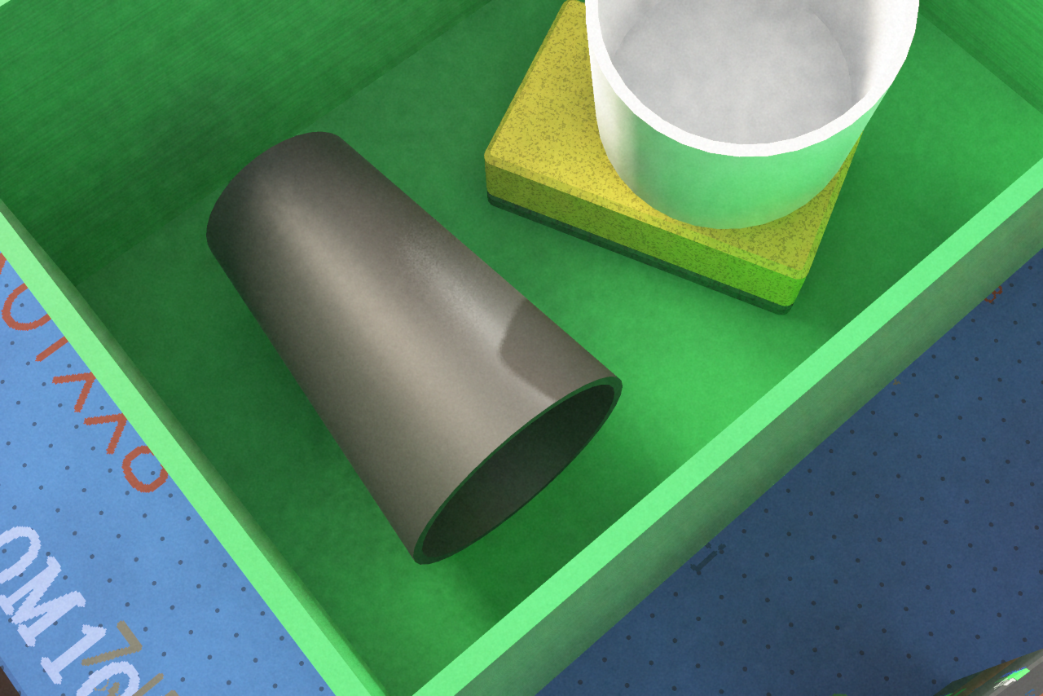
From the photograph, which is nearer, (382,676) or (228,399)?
(382,676)

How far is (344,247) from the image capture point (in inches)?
12.27

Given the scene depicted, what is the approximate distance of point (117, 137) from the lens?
1.127 ft

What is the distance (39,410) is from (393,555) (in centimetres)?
12.4

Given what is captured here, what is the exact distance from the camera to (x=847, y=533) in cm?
35.1

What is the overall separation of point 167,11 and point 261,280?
0.078 metres

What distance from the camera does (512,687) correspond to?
279 millimetres

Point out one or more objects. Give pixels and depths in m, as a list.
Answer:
- cup [406, 343]: 0.298 m

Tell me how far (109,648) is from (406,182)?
0.174 m

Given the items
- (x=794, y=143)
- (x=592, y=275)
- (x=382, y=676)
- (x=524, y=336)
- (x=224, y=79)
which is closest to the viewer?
(x=794, y=143)

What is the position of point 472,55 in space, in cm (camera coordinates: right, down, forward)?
(-1.8, -10.4, 41.6)

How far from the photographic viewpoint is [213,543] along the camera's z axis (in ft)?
1.156

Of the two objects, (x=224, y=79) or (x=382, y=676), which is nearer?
(x=382, y=676)

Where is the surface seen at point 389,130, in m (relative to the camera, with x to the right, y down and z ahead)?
(-0.046, -0.075, 0.404)

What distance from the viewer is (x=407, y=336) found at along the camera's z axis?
0.298 m

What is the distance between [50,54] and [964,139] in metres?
0.290

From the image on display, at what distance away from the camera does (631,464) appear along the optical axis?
357 mm

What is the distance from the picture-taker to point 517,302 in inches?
12.33
